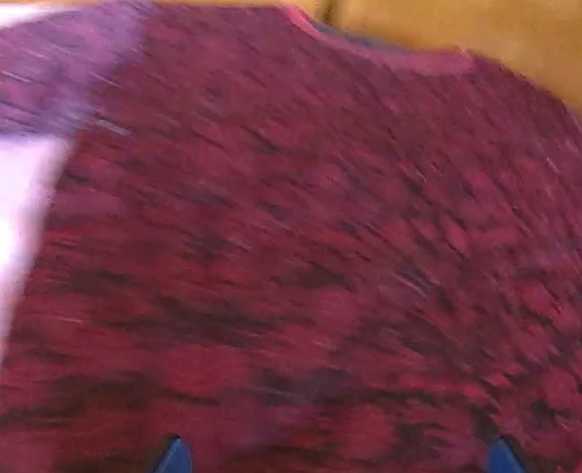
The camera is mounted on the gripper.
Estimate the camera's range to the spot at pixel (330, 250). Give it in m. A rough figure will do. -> approx. 0.19 metres
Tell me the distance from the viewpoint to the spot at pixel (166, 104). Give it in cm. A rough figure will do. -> approx. 23 centimetres
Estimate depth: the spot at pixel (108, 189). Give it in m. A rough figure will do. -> approx. 0.19 metres
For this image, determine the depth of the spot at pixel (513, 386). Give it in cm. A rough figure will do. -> approx. 16 centimetres
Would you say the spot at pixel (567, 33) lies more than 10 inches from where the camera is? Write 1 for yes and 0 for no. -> 1
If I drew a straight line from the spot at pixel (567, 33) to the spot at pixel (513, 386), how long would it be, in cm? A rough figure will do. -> approx. 52 centimetres
